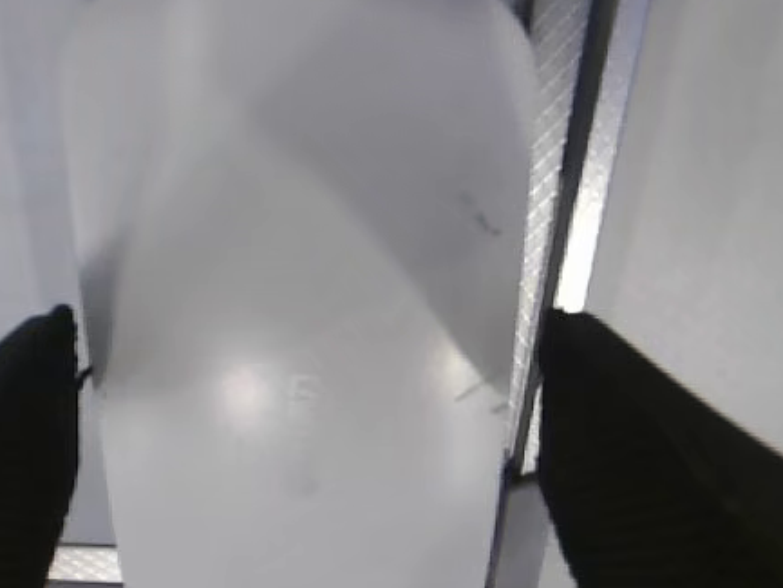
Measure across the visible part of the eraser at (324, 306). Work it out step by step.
Actual size: about 6.2 cm
Edge pixels: (84, 306), (518, 306)
Apparent size = 518 - 84 = 434 px
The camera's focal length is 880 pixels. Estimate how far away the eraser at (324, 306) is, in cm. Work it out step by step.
Depth = focal length * actual size / apparent size = 880 * 6.2 / 434 = 12.6 cm
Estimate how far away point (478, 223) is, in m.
0.121
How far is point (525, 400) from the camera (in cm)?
16.6
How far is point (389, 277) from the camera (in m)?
0.123
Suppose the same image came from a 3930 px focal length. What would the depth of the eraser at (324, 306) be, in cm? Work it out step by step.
Depth = focal length * actual size / apparent size = 3930 * 6.2 / 434 = 56.1 cm
